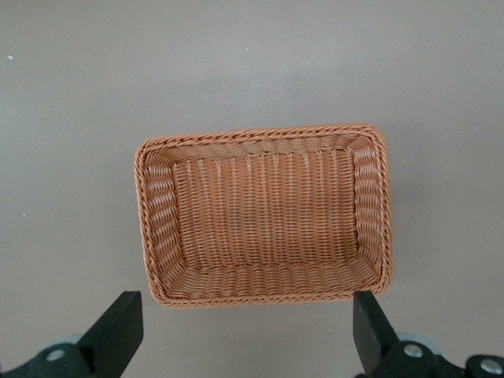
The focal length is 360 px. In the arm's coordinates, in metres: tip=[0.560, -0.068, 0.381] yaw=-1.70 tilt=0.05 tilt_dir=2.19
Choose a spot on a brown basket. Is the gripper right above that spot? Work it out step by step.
Brown basket: pixel (261, 215)
Where the gripper would land: (274, 174)
Gap right in the image ~ -0.021 m
Gap up in the image ~ -0.063 m
Image right, in the arm's axes = (cos(yaw), sin(yaw)) = (cos(-1.70), sin(-1.70)) = (-0.129, -0.992)
Image up, in the arm's axes = (-sin(yaw), cos(yaw)) = (0.992, -0.129)
Move = gap right * image right + gap up * image up = -0.021 * (-0.129, -0.992) + (-0.063) * (0.992, -0.129) = (-0.060, 0.029) m
Goal = tip + move = (0.560, -0.068) + (-0.060, 0.029) = (0.500, -0.039) m
Length of the move = sqrt((-0.060)**2 + 0.029**2) = 0.067 m
Lined up (within 0.02 m)? 0.067 >= 0.02, so no
